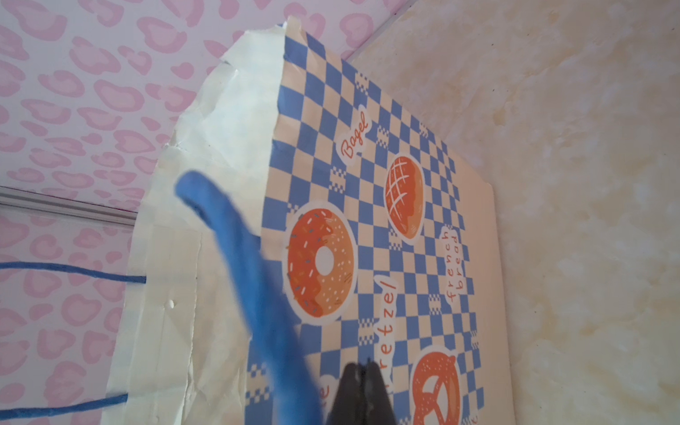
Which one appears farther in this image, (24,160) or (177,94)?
(24,160)

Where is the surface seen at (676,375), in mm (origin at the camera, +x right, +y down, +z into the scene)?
(253, 114, 208)

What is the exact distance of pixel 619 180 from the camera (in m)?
0.251

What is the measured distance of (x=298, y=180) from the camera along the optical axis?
0.445ft

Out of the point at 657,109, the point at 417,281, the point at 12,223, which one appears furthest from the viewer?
the point at 12,223

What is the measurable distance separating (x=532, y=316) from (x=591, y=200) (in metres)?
0.115

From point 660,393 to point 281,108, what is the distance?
12.94 inches

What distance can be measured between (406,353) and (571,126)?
0.275 metres

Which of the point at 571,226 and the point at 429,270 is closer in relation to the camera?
the point at 429,270

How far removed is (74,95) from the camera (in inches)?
21.97

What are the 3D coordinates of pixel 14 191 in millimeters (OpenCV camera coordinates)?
(-740, -45, 731)

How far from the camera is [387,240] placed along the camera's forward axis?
0.563 feet

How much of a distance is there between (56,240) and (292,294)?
934 mm

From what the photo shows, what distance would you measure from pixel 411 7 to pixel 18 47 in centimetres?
59.8

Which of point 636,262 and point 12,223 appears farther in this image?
point 12,223

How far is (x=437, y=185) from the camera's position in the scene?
0.757 feet

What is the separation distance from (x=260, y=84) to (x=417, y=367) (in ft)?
0.537

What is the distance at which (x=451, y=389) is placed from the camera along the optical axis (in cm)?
19.2

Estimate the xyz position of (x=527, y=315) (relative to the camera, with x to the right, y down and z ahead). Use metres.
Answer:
(0.182, 0.094, 0.279)

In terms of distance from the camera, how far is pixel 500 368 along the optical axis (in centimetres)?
25.6

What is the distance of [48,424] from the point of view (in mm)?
660

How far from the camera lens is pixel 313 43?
0.500 ft

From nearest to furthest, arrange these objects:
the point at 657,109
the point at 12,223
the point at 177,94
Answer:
the point at 657,109 → the point at 177,94 → the point at 12,223
